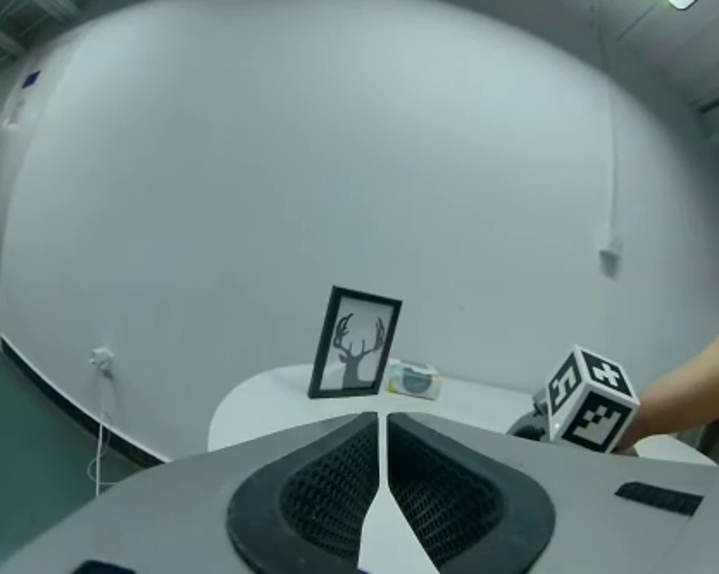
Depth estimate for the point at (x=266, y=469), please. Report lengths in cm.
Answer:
About 6.4 cm from the camera.
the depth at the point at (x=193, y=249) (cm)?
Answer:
About 77.3 cm from the camera.
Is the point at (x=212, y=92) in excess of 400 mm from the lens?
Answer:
Yes.
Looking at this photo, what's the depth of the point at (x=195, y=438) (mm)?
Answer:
785 mm.
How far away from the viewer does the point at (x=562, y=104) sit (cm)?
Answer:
Close to 70.8 cm.
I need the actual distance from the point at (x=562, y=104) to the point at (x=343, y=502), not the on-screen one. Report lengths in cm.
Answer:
They're about 127.4 cm apart.
